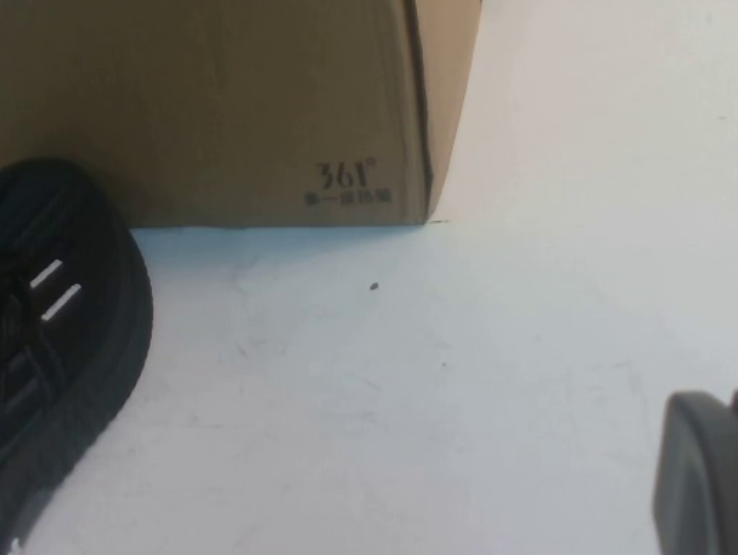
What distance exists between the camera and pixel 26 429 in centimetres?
28.4

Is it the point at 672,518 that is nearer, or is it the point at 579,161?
the point at 672,518

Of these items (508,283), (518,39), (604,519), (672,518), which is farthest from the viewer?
(518,39)

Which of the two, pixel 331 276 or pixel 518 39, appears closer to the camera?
pixel 331 276

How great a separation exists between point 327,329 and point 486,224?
0.087 metres

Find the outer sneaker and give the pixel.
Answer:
(30,326)

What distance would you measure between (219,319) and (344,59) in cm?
11.2

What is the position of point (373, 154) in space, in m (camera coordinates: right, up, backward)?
(0.002, 0.052, -0.366)

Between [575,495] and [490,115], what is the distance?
226 millimetres

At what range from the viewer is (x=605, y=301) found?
12.71 inches

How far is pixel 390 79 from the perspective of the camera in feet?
1.119

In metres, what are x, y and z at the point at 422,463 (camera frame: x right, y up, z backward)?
(0.017, -0.061, -0.278)

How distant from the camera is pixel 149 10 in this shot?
0.338 metres

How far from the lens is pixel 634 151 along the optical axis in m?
0.396

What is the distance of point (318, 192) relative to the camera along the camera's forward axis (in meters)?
0.386

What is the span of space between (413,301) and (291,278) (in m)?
0.055

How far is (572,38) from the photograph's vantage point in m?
0.486

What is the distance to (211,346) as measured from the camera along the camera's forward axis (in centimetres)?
32.8
